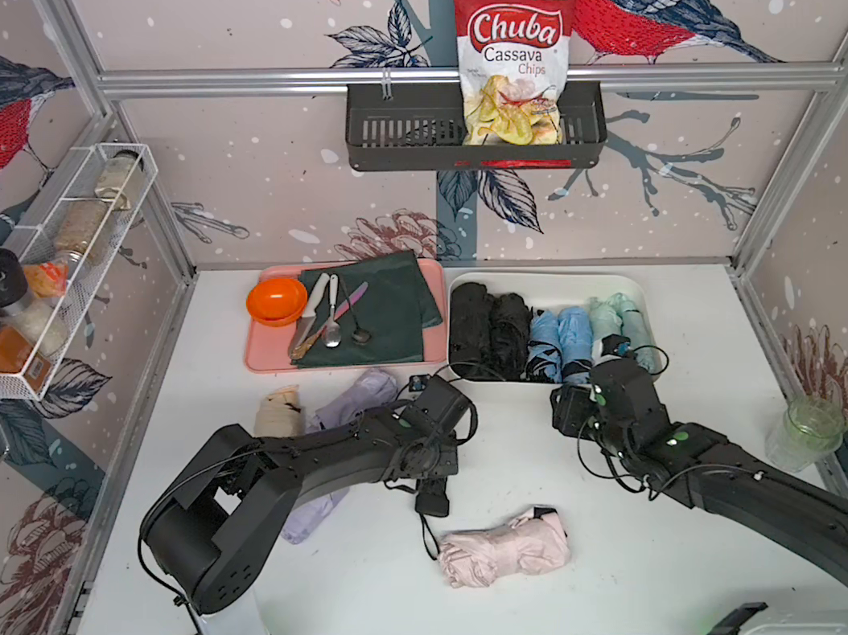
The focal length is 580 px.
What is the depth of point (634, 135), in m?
1.077
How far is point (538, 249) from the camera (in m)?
1.256
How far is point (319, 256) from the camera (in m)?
1.258
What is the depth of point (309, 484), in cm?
51.1
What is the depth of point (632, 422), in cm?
66.0
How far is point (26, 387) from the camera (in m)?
0.648
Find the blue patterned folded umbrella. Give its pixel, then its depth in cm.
(545, 337), 104.9 cm
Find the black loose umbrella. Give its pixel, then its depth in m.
(507, 318), 1.050 m
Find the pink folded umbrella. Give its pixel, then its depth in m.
(537, 540), 0.814 m
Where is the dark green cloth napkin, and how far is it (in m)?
(396, 284), 1.196 m
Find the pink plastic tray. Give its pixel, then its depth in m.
(287, 270), 1.220 m
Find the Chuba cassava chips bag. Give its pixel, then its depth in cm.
(515, 37), 82.8 cm
